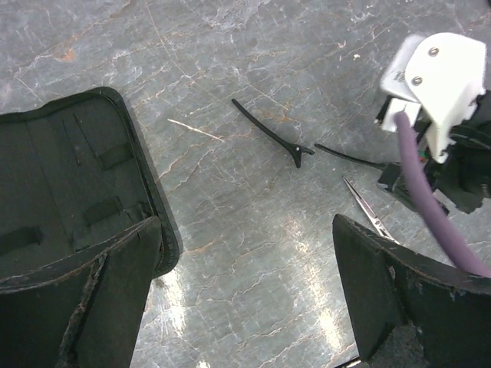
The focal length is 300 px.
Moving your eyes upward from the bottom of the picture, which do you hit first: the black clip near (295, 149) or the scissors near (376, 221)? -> the scissors
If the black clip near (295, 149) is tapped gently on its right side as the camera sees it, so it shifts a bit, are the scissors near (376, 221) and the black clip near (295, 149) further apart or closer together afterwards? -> further apart
